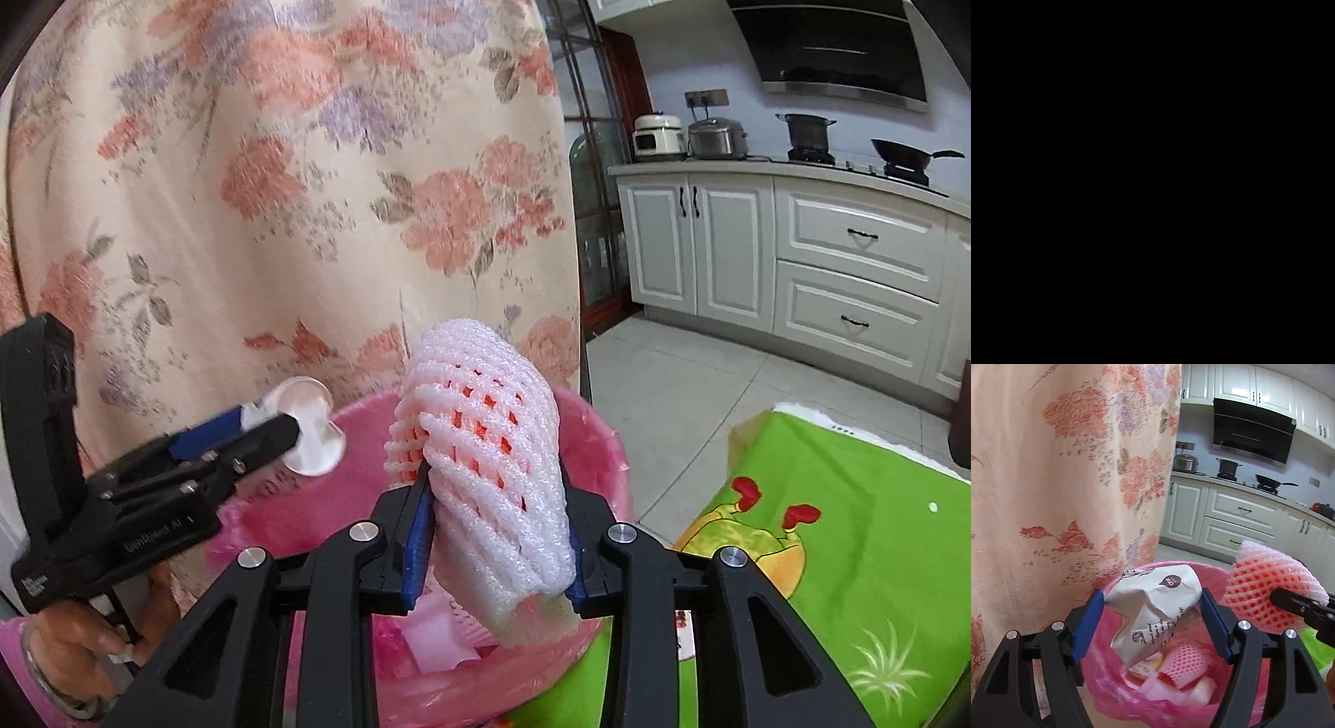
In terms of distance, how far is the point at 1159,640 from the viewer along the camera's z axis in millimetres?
106

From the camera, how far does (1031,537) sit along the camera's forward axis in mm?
167

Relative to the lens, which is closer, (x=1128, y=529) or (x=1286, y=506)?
(x=1128, y=529)

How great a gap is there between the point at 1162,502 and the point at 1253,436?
1717 mm

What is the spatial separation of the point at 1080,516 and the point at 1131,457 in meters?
0.17

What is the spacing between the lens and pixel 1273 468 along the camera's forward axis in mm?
1509

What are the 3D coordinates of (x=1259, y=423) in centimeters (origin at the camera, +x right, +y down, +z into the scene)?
(110.0, -126.9, 117.5)

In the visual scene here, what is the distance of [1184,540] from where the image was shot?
1755 mm

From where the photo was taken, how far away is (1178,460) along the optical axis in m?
1.68

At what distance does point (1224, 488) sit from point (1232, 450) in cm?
70.7

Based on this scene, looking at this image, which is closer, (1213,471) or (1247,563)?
(1247,563)

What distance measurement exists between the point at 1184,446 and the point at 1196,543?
4.031 ft

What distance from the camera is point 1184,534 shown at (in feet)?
5.69

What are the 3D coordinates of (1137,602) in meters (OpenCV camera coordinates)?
(-0.010, 0.037, 0.108)

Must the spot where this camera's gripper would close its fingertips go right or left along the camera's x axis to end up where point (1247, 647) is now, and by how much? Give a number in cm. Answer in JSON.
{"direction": "right", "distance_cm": 4.2}

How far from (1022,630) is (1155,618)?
8.08 inches

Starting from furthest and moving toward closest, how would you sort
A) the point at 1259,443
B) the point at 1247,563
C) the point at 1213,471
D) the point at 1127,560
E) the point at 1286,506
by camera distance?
the point at 1213,471, the point at 1259,443, the point at 1286,506, the point at 1127,560, the point at 1247,563

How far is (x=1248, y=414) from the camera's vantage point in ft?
3.85

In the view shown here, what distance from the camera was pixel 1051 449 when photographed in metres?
0.14

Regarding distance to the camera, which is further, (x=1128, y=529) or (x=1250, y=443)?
(x=1250, y=443)

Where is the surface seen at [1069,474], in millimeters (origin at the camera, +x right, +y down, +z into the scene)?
(-93, -81, 166)

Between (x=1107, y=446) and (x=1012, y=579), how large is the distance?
0.20 meters

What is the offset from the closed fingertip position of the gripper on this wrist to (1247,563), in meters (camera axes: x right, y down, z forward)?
(0.097, -0.020, 0.026)

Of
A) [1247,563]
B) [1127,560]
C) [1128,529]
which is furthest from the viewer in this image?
[1127,560]

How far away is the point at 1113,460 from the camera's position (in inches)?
8.31

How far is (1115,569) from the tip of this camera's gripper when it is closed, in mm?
158

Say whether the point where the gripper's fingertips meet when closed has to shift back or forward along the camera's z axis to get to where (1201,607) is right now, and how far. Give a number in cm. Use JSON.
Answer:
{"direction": "back", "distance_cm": 2.2}
